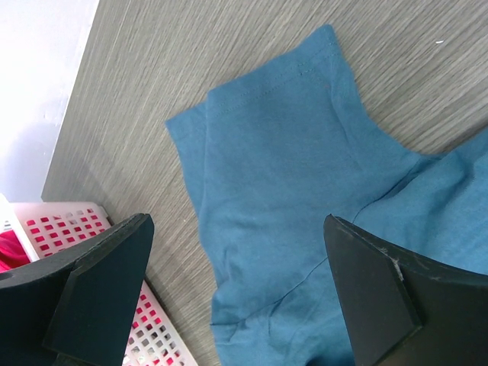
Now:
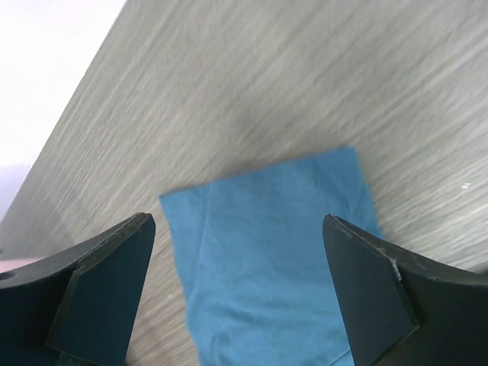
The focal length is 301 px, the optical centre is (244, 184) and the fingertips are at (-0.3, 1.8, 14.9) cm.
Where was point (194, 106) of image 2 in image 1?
[185, 29]
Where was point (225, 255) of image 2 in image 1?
[226, 165]
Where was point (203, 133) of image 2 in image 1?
[195, 53]
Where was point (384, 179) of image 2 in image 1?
[361, 54]
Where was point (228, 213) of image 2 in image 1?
[224, 121]
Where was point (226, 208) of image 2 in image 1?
[222, 116]
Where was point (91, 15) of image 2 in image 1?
out of view
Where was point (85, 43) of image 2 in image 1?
out of view
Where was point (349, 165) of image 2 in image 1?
[328, 46]
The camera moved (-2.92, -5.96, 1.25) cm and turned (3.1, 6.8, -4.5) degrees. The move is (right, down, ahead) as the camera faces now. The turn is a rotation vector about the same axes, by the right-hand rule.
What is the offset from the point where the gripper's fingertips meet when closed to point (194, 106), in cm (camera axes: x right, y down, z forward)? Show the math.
In image 1: (185, 29)
Lens distortion: small
With the camera's turn undone = (185, 29) rotated by (-3.1, -6.8, 4.5) degrees = (161, 40)
Shift in y = 40 - 106 = -66 px
Pixels from centre = 40 - 184 = -144 px
Depth = (focal length * move down - pixels from centre * move ahead) / shift = (301 * (-5.96) - (-144) * 1.25) / (-66) = (-1793.96 - (-180)) / (-66) = -1613.96 / (-66) = 24.5 cm
Right of the camera = (x - centre x) * depth / focal length = (194 - 244) * 24.5 / 301 = -4.1 cm
Down from the camera = (y - centre y) * depth / focal length = (106 - 184) * 24.5 / 301 = -6.3 cm
From the fingertips = (right, down, depth) - fingertips = (-4.1, -6.3, 24.5) - (-0.3, 1.8, 14.9) = (-3.8, -8.1, 9.6) cm
If I closed now, would that point be between the fingertips? no
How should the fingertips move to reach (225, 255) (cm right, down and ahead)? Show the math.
In image 1: (226, 165)
Lens distortion: small
With the camera's turn undone = (226, 165) rotated by (-3.1, -6.8, 4.5) degrees = (191, 178)
Shift in y = 178 - 255 = -77 px
Pixels from centre = 178 - 184 = -6 px
Depth = (focal length * move down - pixels from centre * move ahead) / shift = (301 * (-5.96) - (-6) * 1.25) / (-77) = (-1793.96 - (-7.5)) / (-77) = -1786.46 / (-77) = 23.2 cm
Right of the camera = (x - centre x) * depth / focal length = (225 - 244) * 23.2 / 301 = -1.5 cm
Down from the camera = (y - centre y) * depth / focal length = (255 - 184) * 23.2 / 301 = 5.5 cm
From the fingertips = (right, down, depth) - fingertips = (-1.5, 5.5, 23.2) - (-0.3, 1.8, 14.9) = (-1.2, 3.7, 8.3) cm
If I closed now, would that point be between the fingertips? no
